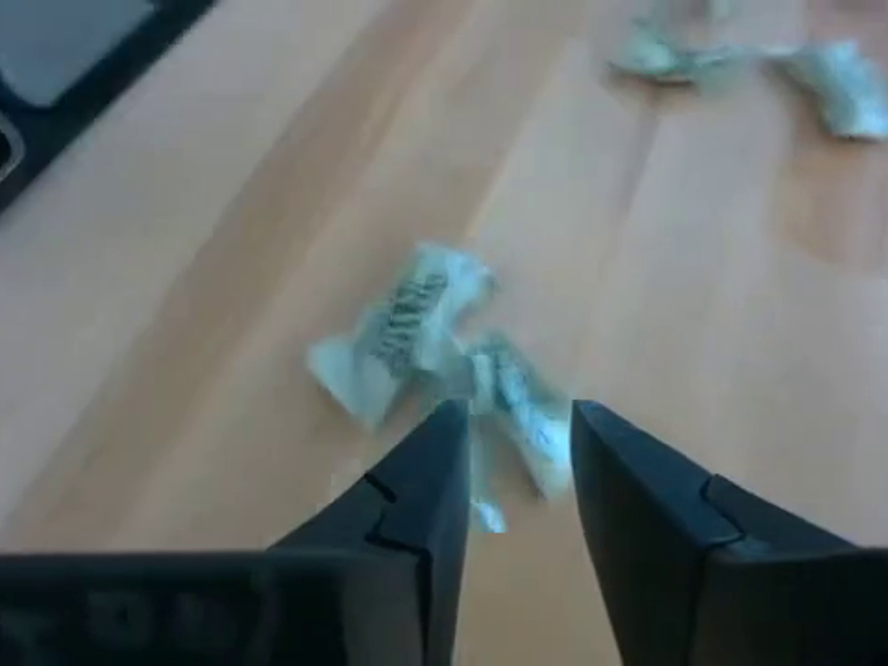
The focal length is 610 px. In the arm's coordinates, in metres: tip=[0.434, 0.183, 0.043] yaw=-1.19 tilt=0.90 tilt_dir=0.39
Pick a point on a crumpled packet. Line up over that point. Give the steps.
Crumpled packet: at (526, 411)
Where the gripper would land: (520, 507)
Gap right in the picture ≈ 0.001 m
Gap up in the picture ≈ 0.019 m
Picture right, in the arm's axes = (cos(yaw), sin(yaw)) = (cos(-1.19), sin(-1.19)) = (0.372, -0.928)
Picture up, in the arm's axes = (-sin(yaw), cos(yaw)) = (0.928, 0.372)
Move = gap right * picture right + gap up * picture up = 0.001 * (0.372, -0.928) + 0.019 * (0.928, 0.372) = (0.018, 0.006) m
New position = tip + move = (0.434, 0.183) + (0.018, 0.006) = (0.452, 0.189) m
Distance to move = sqrt(0.018^2 + 0.006^2) = 0.019 m
Already lined up (within 0.02 m)? 0.019 < 0.02, so yes
